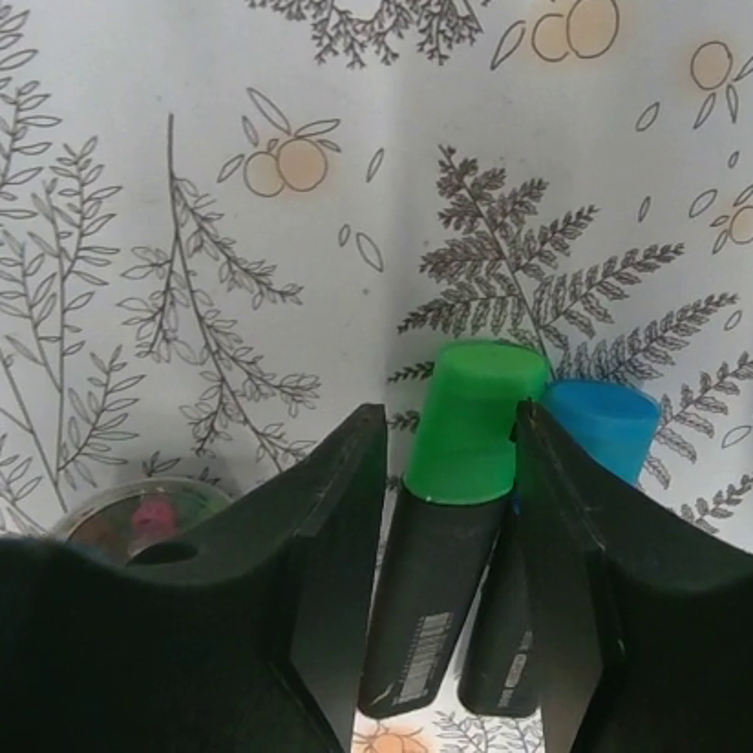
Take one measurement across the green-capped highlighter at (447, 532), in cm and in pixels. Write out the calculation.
Real size: about 2.3 cm
Endpoints: (393, 514), (490, 547)
Size in the image = sqrt((490 - 393)^2 + (547 - 514)^2) = 102 px
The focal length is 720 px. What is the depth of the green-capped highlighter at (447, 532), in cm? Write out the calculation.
Depth = focal length * real size / size in the image = 720 * 2.3 / 102 = 16.2 cm
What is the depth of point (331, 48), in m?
0.129
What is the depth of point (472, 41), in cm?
13.0
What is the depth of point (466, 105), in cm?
13.5
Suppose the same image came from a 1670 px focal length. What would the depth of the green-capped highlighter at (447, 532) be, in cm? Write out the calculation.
Depth = focal length * real size / size in the image = 1670 * 2.3 / 102 = 37.7 cm
